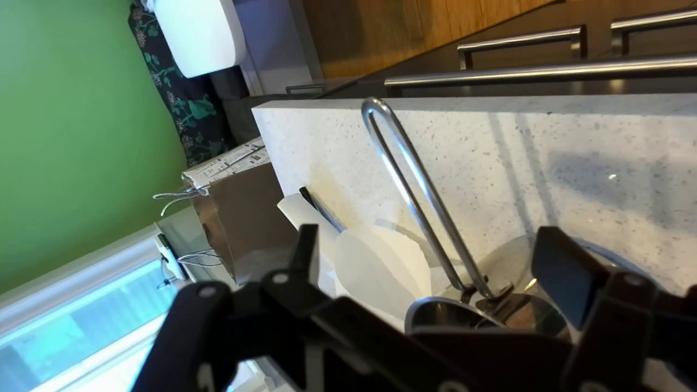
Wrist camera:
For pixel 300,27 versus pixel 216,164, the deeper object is pixel 300,27.
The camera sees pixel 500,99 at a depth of 0.31 m.
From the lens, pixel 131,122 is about 2.10 m away.
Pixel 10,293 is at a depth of 1.78 m.
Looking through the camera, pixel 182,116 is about 2.13 m away.
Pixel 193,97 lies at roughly 2.07 m from the camera.
